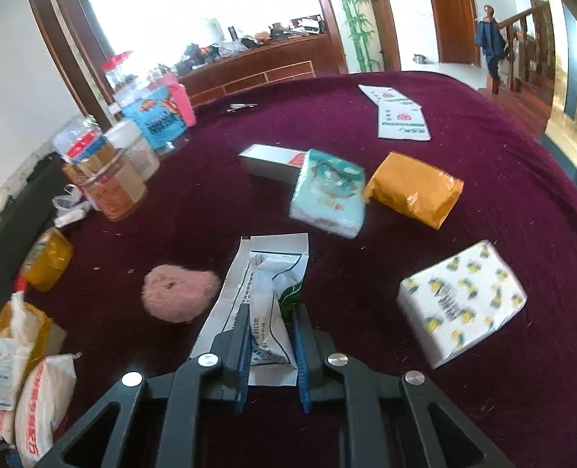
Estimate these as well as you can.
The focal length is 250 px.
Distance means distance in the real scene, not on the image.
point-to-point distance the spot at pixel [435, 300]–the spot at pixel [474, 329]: 3.0 cm
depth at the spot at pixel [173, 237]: 24.7 cm
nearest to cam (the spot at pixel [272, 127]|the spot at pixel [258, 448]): the spot at pixel [258, 448]
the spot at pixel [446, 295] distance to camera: 11.8 cm
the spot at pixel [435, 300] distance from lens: 11.9 cm
